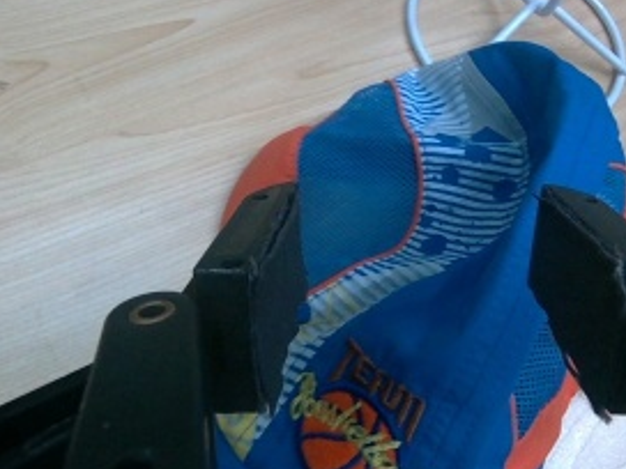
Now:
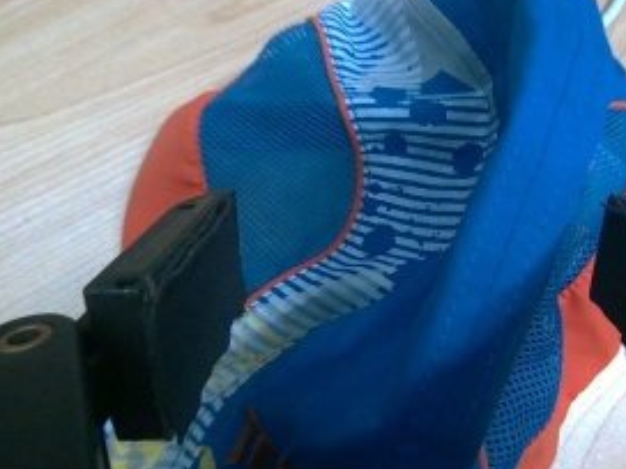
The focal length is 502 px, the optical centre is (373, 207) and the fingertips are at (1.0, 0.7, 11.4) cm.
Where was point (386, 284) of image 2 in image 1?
[443, 271]
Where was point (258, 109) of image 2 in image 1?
[348, 140]
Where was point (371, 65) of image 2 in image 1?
[431, 119]
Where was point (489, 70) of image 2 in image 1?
[524, 127]
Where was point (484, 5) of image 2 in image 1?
[524, 83]
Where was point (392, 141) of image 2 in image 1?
[448, 173]
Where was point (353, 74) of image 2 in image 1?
[419, 123]
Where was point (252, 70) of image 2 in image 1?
[341, 112]
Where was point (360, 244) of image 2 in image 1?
[418, 247]
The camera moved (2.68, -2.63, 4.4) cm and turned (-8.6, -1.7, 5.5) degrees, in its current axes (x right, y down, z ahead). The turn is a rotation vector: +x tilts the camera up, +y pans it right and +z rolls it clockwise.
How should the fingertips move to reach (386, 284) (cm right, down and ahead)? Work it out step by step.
Same point in image 1: (443, 271)
Lens distortion: small
Corrected for the turn = (443, 271) rotated by (8.6, 1.7, -5.5) degrees = (460, 188)
Parallax in y = 188 − 284 = -96 px
Pixels from centre = 188 − 207 = -19 px
Depth = (focal length × move down − pixels from centre × move ahead) / parallax = (502 × (-2.63) − (-19) × 4.4) / (-96) = (-1320.26 − (-83.6)) / (-96) = -1236.66 / (-96) = 12.9 cm
Right of the camera = (x − centre x) × depth / focal length = (386 − 373) × 12.9 / 502 = 0.3 cm
Down from the camera = (y − centre y) × depth / focal length = (284 − 207) × 12.9 / 502 = 2.0 cm
From the fingertips = (right, down, depth) − fingertips = (0.3, 2.0, 12.9) − (1.0, 0.7, 11.4) = (-0.7, 1.3, 1.5) cm
If I closed now, would that point be between the fingertips? maybe
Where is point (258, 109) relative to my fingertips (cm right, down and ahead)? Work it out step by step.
Same point in image 1: (348, 140)
Lens distortion: small
Corrected for the turn = (348, 140) rotated by (8.6, 1.7, -5.5) degrees = (352, 63)
Parallax in x = 352 − 258 = 94 px
Pixels from centre = 352 − 373 = -21 px
Depth = (focal length × move right − pixels from centre × move ahead) / parallax = (502 × 2.68 − (-21) × 4.4) / 94 = (1345.36 − (-92.4)) / 94 = 1437.76 / 94 = 15.3 cm
Right of the camera = (x − centre x) × depth / focal length = (258 − 373) × 15.3 / 502 = -3.5 cm
Down from the camera = (y − centre y) × depth / focal length = (109 − 207) × 15.3 / 502 = -3.0 cm
From the fingertips = (right, down, depth) − fingertips = (-3.5, -3.0, 15.3) − (1.0, 0.7, 11.4) = (-4.5, -3.7, 3.9) cm
If I closed now, would that point be between the fingertips? no
